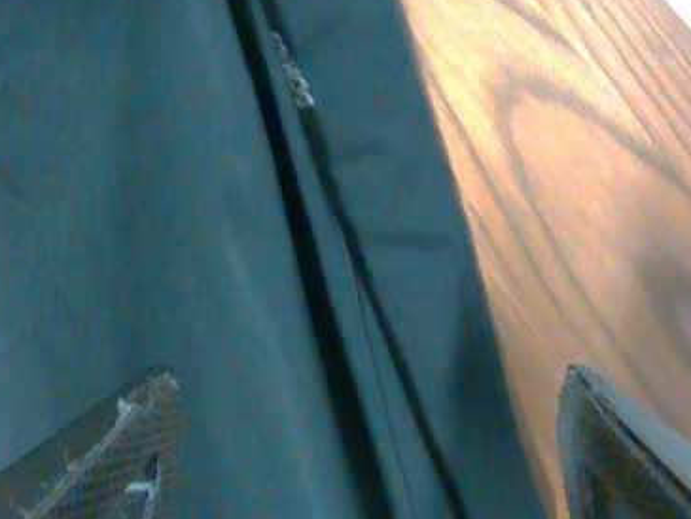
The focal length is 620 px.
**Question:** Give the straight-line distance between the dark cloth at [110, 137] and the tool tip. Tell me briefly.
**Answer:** The straight-line distance between the gripper tips and the dark cloth at [110, 137] is 0.189 m.

